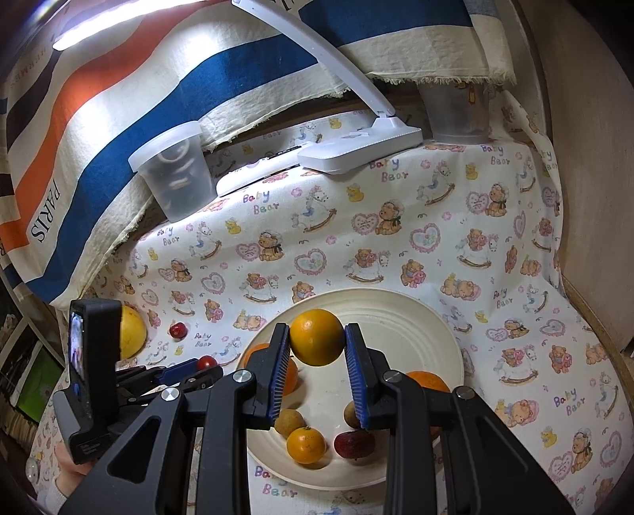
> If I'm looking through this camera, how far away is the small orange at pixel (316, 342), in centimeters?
10.7 centimeters, roughly.
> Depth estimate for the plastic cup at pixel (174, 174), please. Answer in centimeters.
I'd estimate 23.4 centimeters.
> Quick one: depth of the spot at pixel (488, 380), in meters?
I'd say 0.155 meters.
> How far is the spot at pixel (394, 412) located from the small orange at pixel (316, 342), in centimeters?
Roughly 5.1 centimeters.
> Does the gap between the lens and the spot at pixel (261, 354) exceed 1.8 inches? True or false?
true
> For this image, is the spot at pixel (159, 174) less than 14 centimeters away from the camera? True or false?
false
